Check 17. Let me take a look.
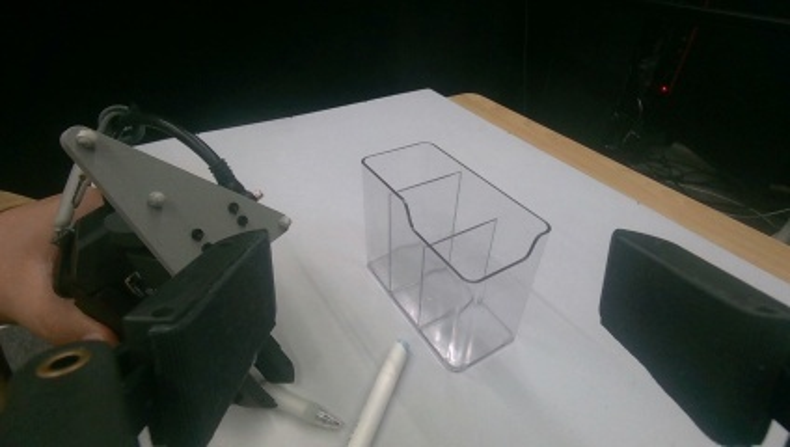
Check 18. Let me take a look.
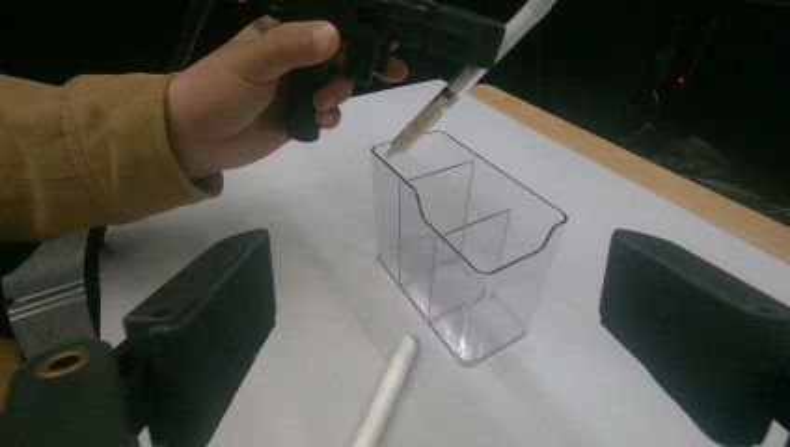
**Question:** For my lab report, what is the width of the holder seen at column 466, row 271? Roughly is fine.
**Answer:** about 13cm

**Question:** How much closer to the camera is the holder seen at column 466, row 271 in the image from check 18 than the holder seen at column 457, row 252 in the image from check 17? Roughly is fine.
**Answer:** 5cm

